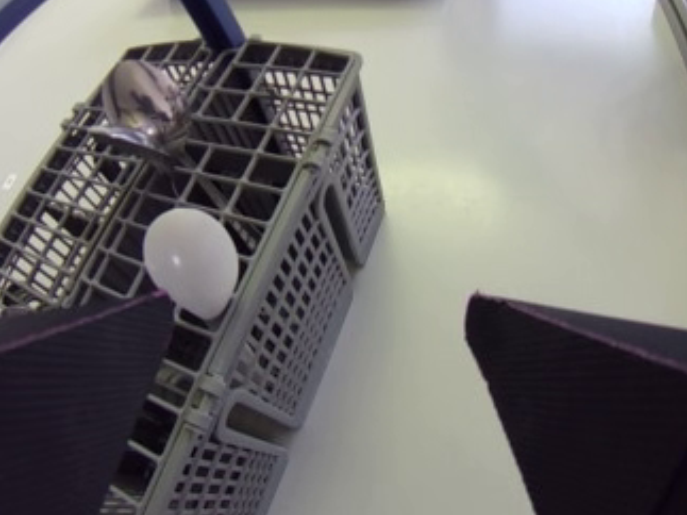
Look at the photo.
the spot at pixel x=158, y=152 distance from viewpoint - 18.3cm
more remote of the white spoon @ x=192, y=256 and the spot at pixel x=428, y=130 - the spot at pixel x=428, y=130
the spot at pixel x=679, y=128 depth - 28.4cm
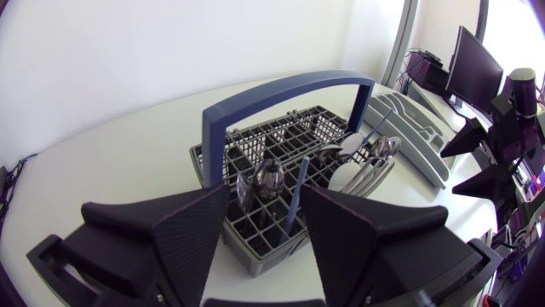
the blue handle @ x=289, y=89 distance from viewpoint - 13.4cm
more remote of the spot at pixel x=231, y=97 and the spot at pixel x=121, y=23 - the spot at pixel x=121, y=23
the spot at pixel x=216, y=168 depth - 13.4cm
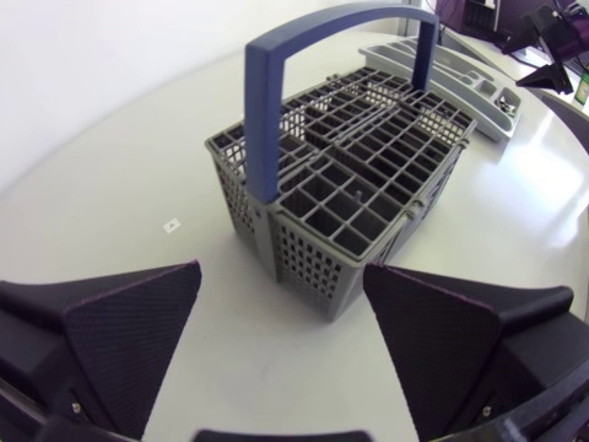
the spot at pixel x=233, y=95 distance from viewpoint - 47.7cm
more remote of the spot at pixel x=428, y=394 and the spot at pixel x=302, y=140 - the spot at pixel x=302, y=140
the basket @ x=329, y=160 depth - 18.2cm
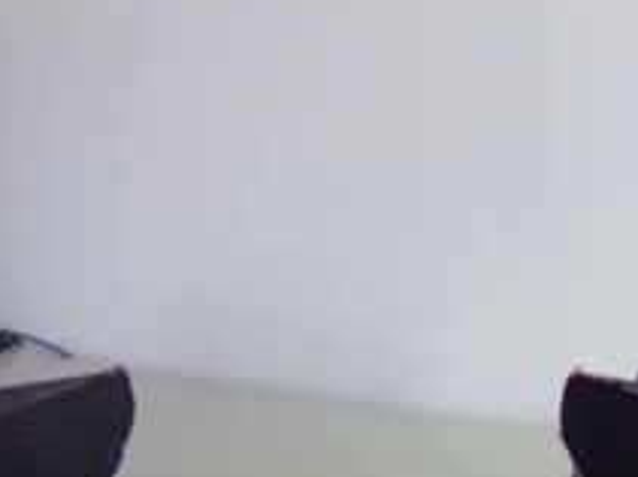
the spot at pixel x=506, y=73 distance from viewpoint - 77.0cm
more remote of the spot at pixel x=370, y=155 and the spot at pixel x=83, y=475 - the spot at pixel x=370, y=155
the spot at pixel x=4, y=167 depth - 82.5cm
